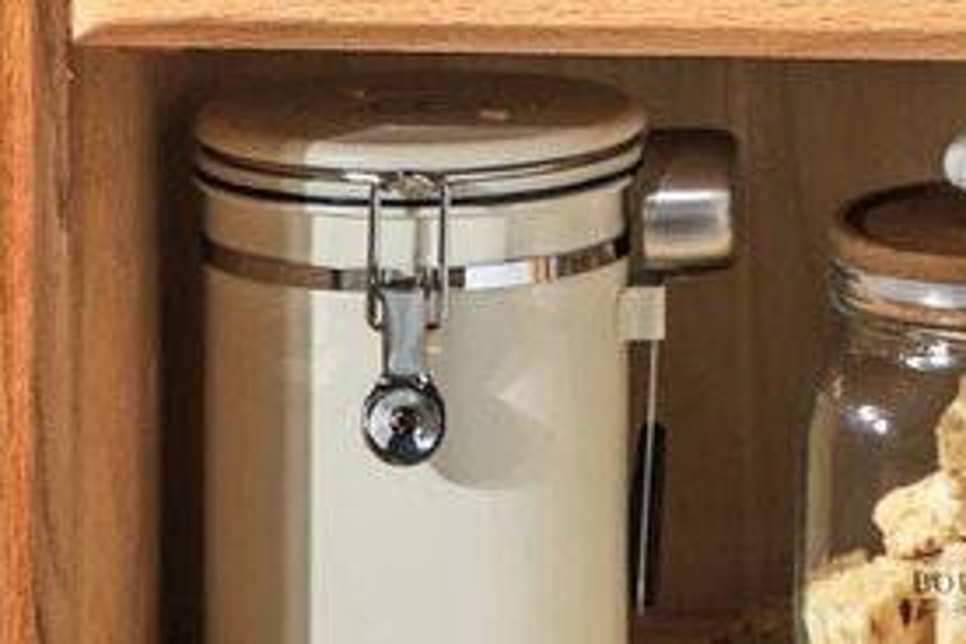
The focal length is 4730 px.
- range to the cream metal canister (metres): 1.29
- the canister lid at (421,138) camera distance (metres): 1.30
- the spot at (869,481) observed depth (metres): 1.33
- dist the cream metal canister at (428,425) to the canister lid at (421,138) (metres): 0.08
- Euclidean the spot at (715,12)–the spot at (869,481) (metres): 0.18
- the spot at (344,278) depth value (metres): 1.30
- the spot at (719,460) depth from viewpoint (metres): 1.46
